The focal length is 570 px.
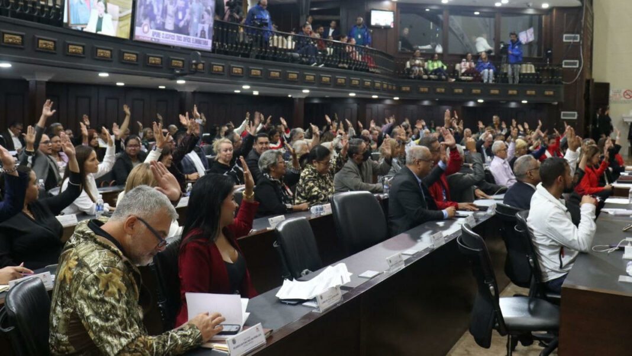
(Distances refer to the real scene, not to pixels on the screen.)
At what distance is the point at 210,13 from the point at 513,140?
21.5 ft

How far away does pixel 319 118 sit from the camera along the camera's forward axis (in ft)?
68.5

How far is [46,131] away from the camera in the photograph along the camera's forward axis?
12500 mm

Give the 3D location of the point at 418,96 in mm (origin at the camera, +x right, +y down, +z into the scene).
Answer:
(3472, -2771, 19438)

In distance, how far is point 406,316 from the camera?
10.9ft

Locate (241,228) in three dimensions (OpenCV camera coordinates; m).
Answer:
(-0.44, 0.30, 3.39)

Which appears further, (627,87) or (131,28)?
(627,87)

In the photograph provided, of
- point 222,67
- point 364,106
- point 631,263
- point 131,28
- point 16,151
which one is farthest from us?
point 364,106

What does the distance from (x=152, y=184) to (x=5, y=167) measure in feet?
2.61

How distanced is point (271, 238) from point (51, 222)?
165 centimetres

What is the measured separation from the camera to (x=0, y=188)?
142 inches

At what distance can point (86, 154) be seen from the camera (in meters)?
4.39

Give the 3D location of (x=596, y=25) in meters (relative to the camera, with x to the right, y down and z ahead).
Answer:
(10.78, -5.88, 22.11)

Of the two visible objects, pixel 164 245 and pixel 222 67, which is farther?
pixel 222 67

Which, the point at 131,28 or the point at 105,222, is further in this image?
the point at 131,28

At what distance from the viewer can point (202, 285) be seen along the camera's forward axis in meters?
2.56

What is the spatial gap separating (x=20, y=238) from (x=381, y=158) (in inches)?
203

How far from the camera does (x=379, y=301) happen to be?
2936mm

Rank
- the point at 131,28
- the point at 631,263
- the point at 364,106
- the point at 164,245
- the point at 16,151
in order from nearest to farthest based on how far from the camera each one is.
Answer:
1. the point at 164,245
2. the point at 631,263
3. the point at 16,151
4. the point at 131,28
5. the point at 364,106

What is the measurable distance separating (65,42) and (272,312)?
8397mm

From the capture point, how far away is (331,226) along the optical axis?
5.50 metres

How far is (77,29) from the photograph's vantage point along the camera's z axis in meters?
9.51

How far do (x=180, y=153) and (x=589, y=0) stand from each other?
1989cm
